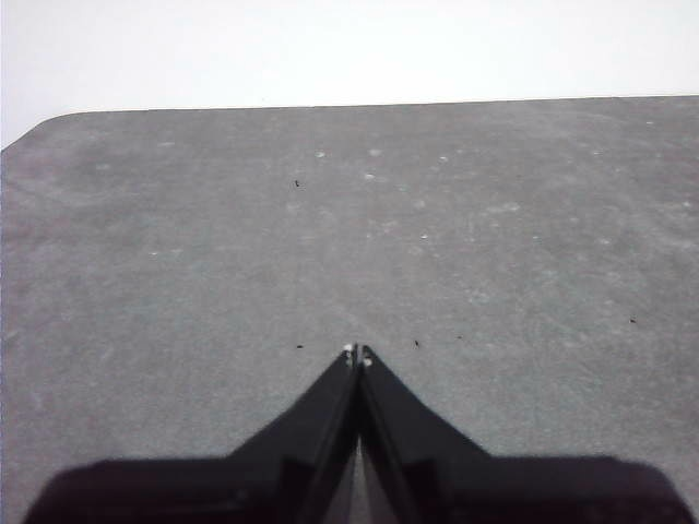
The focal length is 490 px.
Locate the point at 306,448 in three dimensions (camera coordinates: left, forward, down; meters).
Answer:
(0.008, 0.081, 0.030)

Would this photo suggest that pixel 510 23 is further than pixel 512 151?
Yes

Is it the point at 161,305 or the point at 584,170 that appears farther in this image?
the point at 584,170

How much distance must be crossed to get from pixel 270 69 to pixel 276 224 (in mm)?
362

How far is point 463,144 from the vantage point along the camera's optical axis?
609 millimetres

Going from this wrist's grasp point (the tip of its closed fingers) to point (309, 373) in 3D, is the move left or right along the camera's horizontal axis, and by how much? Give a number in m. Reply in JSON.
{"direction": "left", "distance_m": 0.028}

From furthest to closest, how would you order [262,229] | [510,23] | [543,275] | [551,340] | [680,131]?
[510,23] → [680,131] → [262,229] → [543,275] → [551,340]

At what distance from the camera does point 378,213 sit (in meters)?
0.457

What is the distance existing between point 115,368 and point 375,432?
244 millimetres

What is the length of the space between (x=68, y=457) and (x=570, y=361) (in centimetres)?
27.6

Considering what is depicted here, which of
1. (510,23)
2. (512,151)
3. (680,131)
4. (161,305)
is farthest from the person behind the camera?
(510,23)

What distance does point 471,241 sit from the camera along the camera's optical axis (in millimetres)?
416

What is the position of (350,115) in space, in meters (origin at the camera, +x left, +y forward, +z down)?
(0.011, 0.709, -0.211)

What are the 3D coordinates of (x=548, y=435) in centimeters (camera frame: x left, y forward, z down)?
(-9.7, 25.4, 8.8)

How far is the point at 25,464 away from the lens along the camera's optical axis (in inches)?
9.35

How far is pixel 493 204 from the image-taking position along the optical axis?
1.554 ft

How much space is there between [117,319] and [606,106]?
0.728m

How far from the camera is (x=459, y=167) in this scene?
549mm

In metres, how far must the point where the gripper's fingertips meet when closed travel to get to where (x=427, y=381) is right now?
0.162

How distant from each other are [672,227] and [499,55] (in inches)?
16.03

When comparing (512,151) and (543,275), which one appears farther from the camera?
(512,151)

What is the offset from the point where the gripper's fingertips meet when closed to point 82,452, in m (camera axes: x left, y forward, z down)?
(0.135, 0.111, 0.066)

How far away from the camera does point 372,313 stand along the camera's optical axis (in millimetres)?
334

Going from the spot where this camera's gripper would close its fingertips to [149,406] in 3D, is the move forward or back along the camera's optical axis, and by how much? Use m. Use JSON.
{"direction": "forward", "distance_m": 0.135}

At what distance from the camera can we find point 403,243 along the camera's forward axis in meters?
0.411

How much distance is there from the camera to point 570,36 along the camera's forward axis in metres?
0.727

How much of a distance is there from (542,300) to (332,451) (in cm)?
29.1
